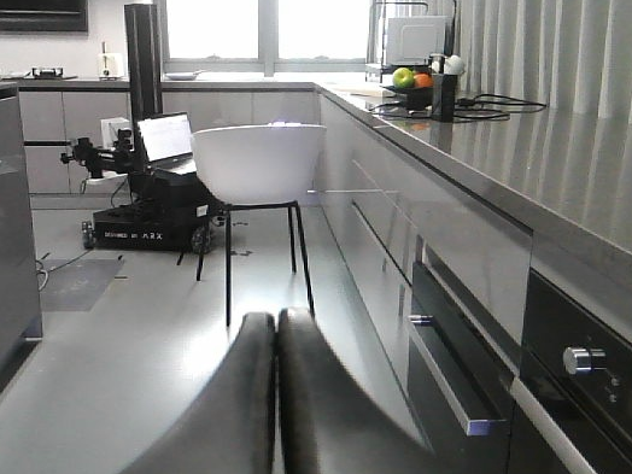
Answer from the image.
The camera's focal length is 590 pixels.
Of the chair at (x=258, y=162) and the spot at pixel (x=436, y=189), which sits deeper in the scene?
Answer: the chair at (x=258, y=162)
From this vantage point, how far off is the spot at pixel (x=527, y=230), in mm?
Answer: 880 mm
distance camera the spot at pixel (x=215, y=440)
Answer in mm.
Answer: 74 mm
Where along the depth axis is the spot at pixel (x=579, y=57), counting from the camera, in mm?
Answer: 1910 mm
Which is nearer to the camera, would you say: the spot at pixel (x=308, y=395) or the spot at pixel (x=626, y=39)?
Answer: the spot at pixel (x=308, y=395)
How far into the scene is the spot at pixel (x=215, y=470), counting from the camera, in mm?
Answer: 67 mm
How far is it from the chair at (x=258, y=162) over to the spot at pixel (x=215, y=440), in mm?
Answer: 2155 mm
